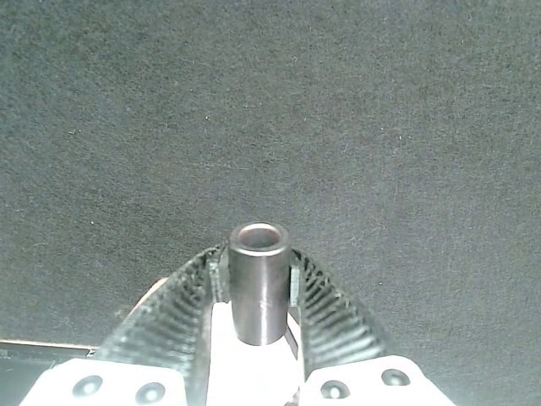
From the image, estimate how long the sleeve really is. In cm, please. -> Roughly 4.1 cm.
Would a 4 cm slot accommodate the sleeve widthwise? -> yep
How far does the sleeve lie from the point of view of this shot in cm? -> The camera is 11.9 cm from the sleeve.
